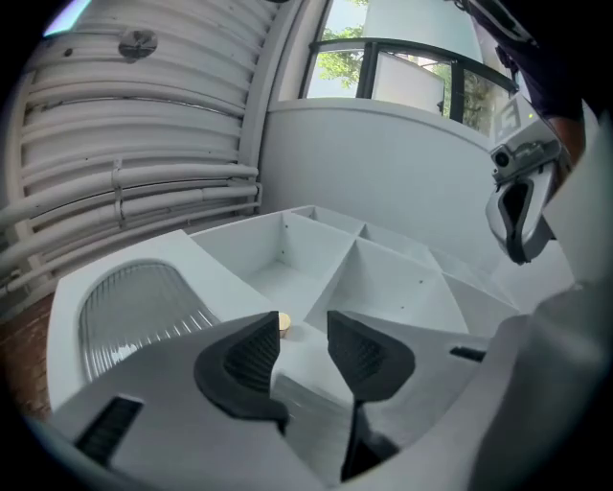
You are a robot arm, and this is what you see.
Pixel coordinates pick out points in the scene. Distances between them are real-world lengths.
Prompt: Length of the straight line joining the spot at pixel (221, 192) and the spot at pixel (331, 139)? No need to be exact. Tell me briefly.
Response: Somewhere around 35 in.

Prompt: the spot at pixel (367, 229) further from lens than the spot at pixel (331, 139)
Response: nope

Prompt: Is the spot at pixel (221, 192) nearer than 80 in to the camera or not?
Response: yep

